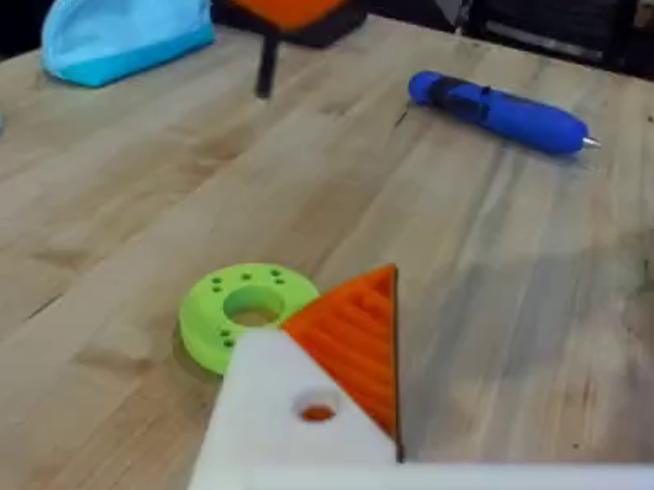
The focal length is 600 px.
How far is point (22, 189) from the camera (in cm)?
47.2
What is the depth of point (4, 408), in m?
0.32
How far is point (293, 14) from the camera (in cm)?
14.7
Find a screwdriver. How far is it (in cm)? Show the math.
Location: (525, 120)
Endpoints: (496, 133), (511, 95)
Apparent size = √((511 - 496)² + (133 - 95)²) = 41 px
Actual size ≈ 4.2 cm
Depth = focal length × actual size / apparent size = 600 × 4.2 / 41 = 61.5 cm
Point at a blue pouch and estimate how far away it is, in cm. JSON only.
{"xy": [128, 19], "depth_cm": 64.9}
